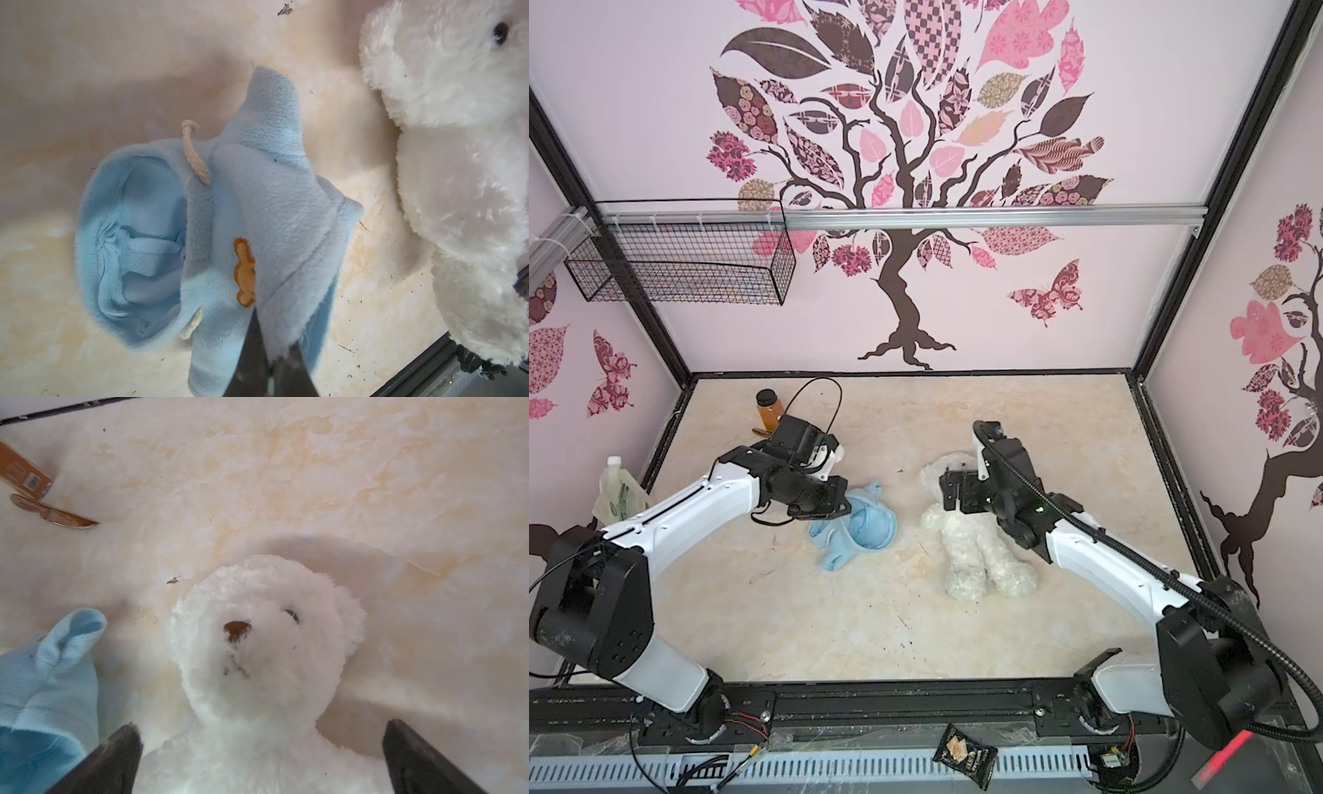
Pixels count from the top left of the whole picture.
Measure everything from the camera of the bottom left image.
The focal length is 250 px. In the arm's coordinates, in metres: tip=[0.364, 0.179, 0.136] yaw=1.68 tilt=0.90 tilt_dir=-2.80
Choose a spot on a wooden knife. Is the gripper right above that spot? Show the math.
Wooden knife: at (55, 514)
Going straight down, the gripper lands at: (302, 719)
Error right in the image ≈ -0.338 m
Error up in the image ≈ 0.253 m
Image right, in the arm's axes = (cos(yaw), sin(yaw)) = (cos(1.68), sin(1.68)) = (-0.109, 0.994)
Image up, in the arm's axes = (-sin(yaw), cos(yaw)) = (-0.994, -0.109)
Move = error right × image right + error up × image up = -0.338 × (-0.109, 0.994) + 0.253 × (-0.994, -0.109) = (-0.215, -0.364) m
Goal = tip + move = (0.364, 0.179) + (-0.215, -0.364) = (0.149, -0.185) m
Length of the move = √((-0.215)² + (-0.364)²) = 0.423 m
Lined up (within 0.02 m)? 0.423 ≥ 0.02, so no
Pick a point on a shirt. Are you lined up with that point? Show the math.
Shirt: at (8, 689)
Going straight down, the gripper lands at: (302, 719)
Error right in the image ≈ -0.207 m
Error up in the image ≈ 0.022 m
Image right, in the arm's axes = (cos(yaw), sin(yaw)) = (cos(1.68), sin(1.68)) = (-0.109, 0.994)
Image up, in the arm's axes = (-sin(yaw), cos(yaw)) = (-0.994, -0.109)
Move = error right × image right + error up × image up = -0.207 × (-0.109, 0.994) + 0.022 × (-0.994, -0.109) = (0.001, -0.208) m
Goal = tip + move = (0.364, 0.179) + (0.001, -0.208) = (0.365, -0.029) m
Length of the move = √(0.001² + (-0.208)²) = 0.208 m
Lined up (within 0.02 m)? 0.208 ≥ 0.02, so no
